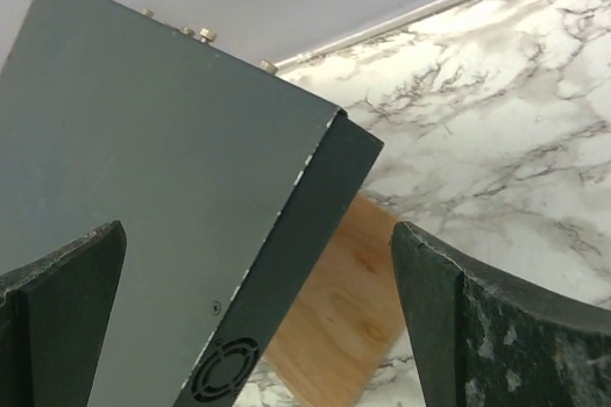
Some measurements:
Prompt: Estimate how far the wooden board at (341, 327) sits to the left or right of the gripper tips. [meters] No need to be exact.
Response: Maybe 0.08 metres right.

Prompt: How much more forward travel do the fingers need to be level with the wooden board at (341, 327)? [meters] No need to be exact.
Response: 0.10 metres more.

